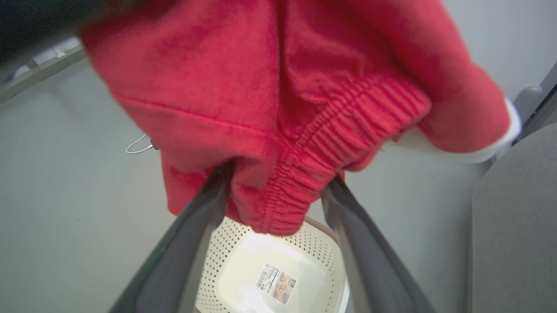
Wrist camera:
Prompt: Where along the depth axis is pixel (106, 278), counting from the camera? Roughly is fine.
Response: About 0.43 m.

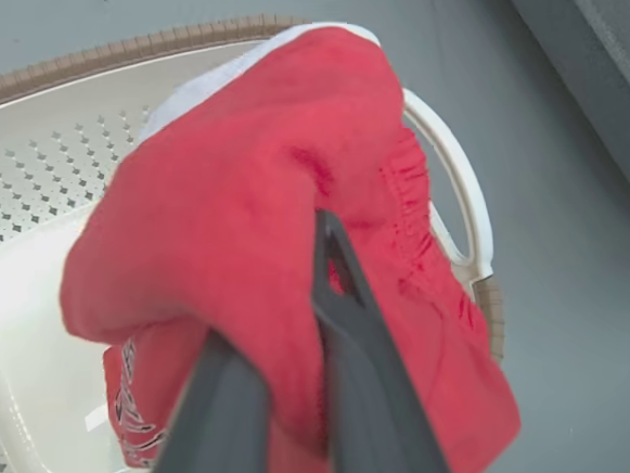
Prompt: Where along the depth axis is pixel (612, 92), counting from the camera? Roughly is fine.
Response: About 0.38 m.

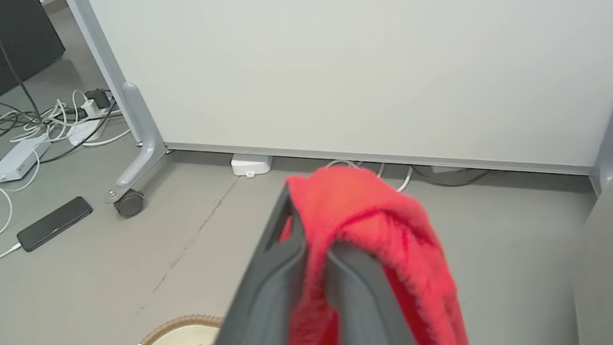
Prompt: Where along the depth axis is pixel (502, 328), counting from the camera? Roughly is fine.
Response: About 0.55 m.

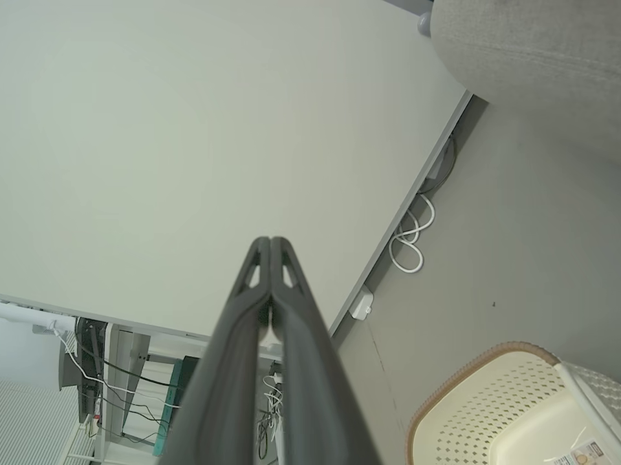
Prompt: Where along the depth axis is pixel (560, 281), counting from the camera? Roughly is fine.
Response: About 0.51 m.

